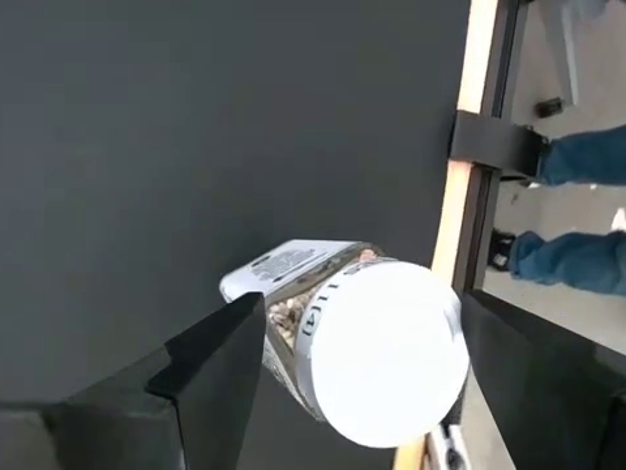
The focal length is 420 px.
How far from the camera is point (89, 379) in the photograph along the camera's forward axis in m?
0.177

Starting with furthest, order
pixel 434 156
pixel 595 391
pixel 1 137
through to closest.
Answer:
pixel 434 156
pixel 1 137
pixel 595 391

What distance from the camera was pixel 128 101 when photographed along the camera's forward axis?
172 mm

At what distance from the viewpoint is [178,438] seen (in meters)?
0.061

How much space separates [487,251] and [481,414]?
0.088 m

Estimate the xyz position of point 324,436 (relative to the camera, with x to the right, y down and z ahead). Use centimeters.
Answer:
(0.5, 9.8, 20.3)

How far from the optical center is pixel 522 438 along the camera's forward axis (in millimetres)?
76

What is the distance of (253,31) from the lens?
0.181 m

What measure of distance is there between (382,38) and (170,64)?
95mm

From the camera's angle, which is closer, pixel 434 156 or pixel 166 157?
pixel 166 157

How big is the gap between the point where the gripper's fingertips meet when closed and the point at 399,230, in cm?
10.1

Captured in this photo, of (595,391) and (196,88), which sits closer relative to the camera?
(595,391)

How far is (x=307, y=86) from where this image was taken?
18.8 cm

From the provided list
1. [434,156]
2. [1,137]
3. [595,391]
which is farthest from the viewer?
[434,156]

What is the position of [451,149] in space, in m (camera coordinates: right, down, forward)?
(0.068, -0.041, 0.205)

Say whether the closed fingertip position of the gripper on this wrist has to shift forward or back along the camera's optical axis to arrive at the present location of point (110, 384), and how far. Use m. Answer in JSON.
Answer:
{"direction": "back", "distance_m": 0.047}

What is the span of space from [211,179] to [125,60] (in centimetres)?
5.7

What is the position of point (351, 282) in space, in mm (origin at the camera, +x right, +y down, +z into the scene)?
(8, 10, 92)

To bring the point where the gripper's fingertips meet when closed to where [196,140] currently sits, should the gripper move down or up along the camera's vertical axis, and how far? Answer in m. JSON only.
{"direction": "up", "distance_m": 0.060}

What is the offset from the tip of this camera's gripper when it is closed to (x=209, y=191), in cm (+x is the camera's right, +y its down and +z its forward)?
(-5.6, -3.9, 7.3)

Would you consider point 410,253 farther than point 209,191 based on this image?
Yes

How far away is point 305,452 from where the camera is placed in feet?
0.661

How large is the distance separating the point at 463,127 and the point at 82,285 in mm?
185

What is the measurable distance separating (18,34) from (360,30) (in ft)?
0.451

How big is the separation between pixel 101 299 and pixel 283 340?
0.331ft

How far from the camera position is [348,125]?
0.635 ft

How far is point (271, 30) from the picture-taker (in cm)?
18.2
